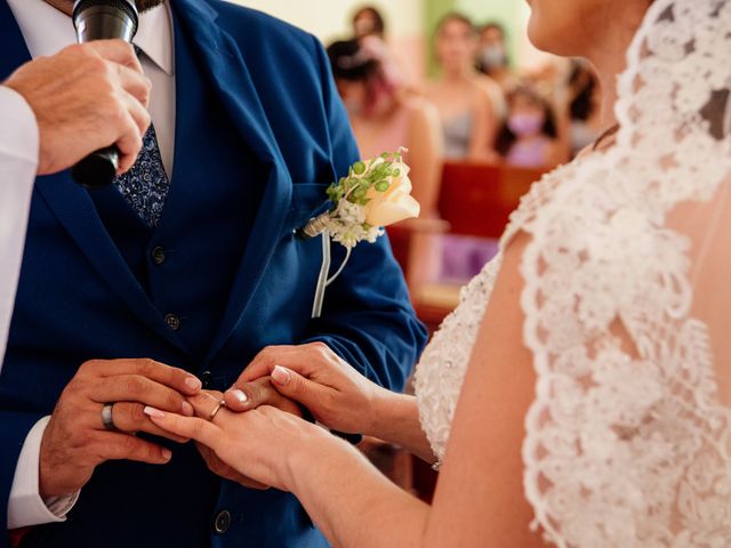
- pixel (695, 38) vs the blue patterned tie at pixel (146, 178), which is further away
= blue patterned tie at pixel (146, 178)
- Tell me the distance from the viewpoint to the boutonniere pin. Report lengths in m. Leave out the unit.
= 1.5
- I want to know how far the white shirt cuff at pixel (30, 488) is from the camera. Report lengths in m. Leave out the unit.
= 1.3
- is the camera less than 0.7 meters away from the blue vest at pixel (193, 212)
Reply YES or NO.
= NO
